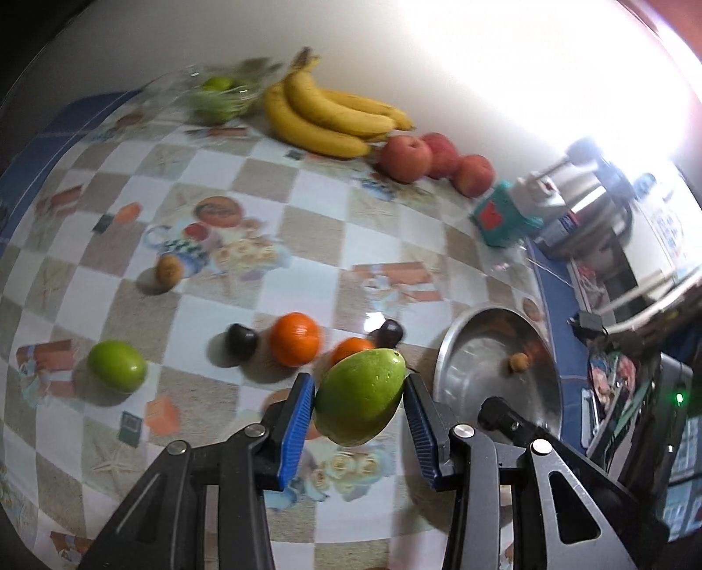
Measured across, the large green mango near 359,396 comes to 3.5 cm.
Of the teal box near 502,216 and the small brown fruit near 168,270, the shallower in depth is the small brown fruit.
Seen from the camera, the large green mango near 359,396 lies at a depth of 10.5 cm.
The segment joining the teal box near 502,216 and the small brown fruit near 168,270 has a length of 40.9 cm.
